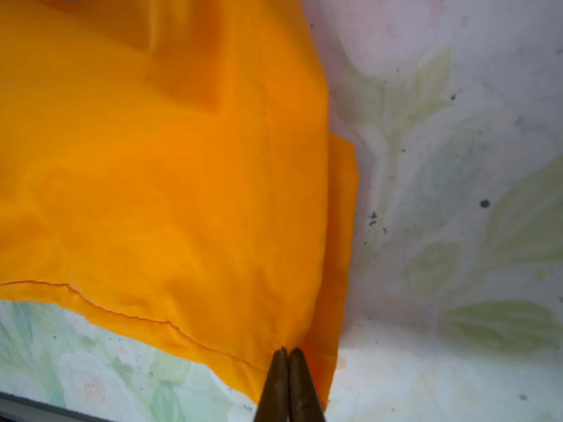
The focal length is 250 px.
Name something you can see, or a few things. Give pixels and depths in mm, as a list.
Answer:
- shorts [134,163]: 118 mm
- desk [475,182]: 85 mm

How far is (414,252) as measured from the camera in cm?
9.5

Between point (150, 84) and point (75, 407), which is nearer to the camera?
point (150, 84)

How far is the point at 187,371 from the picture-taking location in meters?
0.153

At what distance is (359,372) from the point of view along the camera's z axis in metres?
0.113

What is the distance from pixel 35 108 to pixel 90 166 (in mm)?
36

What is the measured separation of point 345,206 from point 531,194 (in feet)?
0.201

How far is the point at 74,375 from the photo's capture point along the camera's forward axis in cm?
20.3

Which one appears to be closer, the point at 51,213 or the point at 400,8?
the point at 400,8

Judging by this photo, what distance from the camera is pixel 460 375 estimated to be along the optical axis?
9.8 centimetres

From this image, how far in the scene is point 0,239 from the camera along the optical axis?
0.173 meters

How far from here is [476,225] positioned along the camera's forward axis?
0.087 m

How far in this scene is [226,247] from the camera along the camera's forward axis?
0.116 m

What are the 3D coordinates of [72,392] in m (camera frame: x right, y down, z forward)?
(-0.181, 0.148, 0.210)

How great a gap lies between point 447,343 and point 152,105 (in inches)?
6.03

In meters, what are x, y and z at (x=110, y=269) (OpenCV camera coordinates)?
(-0.103, 0.033, 0.148)

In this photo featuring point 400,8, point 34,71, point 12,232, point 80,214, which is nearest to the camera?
point 400,8

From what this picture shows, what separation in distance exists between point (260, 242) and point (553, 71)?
11.1 centimetres
